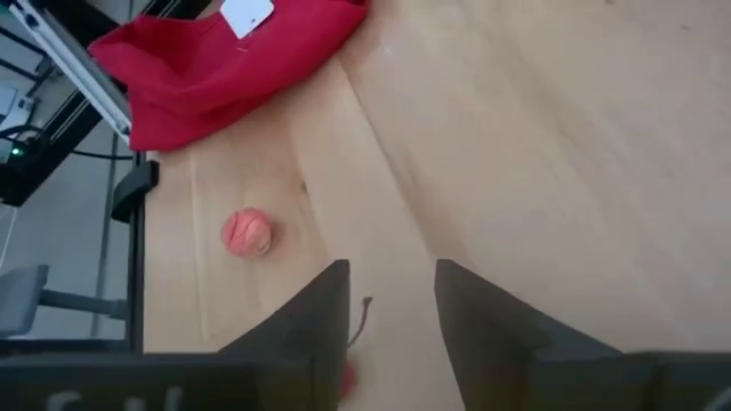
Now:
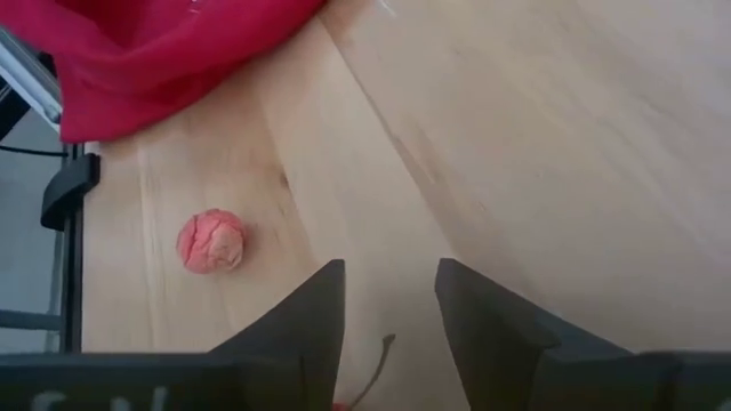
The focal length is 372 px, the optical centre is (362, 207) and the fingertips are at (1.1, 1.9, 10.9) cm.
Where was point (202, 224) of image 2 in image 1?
[241, 219]
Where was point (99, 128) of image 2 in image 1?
[160, 140]
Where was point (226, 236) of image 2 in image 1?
[259, 229]
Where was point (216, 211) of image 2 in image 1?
[251, 209]
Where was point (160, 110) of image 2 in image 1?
[209, 127]
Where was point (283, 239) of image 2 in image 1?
[302, 233]
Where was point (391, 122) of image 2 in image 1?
[385, 142]
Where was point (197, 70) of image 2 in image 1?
[241, 97]
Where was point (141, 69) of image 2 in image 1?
[199, 98]
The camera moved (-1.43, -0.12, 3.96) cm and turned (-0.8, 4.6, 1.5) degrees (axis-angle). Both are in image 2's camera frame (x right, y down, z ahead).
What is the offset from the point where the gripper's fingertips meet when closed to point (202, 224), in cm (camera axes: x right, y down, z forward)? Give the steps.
Same point in image 1: (241, 219)
Lens distortion: small
With the camera's turn undone = (241, 219) rotated by (0.8, -4.6, -1.5) degrees = (207, 218)
Parallax in y = 218 - 224 = -6 px, too small to triangulate
Depth by eye ≈ 14.4 cm
Right of the camera = (x - centre x) × depth / focal length = (202 - 362) × 14.4 / 372 = -6.2 cm
Down from the camera = (y - centre y) × depth / focal length = (224 - 207) × 14.4 / 372 = 0.7 cm
Offset = (right, down, depth) - fingertips = (-6.2, 0.7, 14.4) - (1.1, 1.9, 10.9) = (-7.3, -1.2, 3.5) cm
Between the fingers? no
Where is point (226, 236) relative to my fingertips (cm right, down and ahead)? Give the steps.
Same point in image 1: (259, 229)
Lens distortion: small
With the camera's turn undone = (259, 229) rotated by (0.8, -4.6, -1.5) degrees = (227, 227)
Parallax in y = 227 - 236 = -9 px, too small to triangulate
Depth by eye ≈ 14.3 cm
Right of the camera = (x - centre x) × depth / focal length = (226 - 362) × 14.3 / 372 = -5.2 cm
Down from the camera = (y - centre y) × depth / focal length = (236 - 207) × 14.3 / 372 = 1.1 cm
Offset = (right, down, depth) - fingertips = (-5.2, 1.1, 14.3) - (1.1, 1.9, 10.9) = (-6.3, -0.8, 3.4) cm
Between the fingers? no
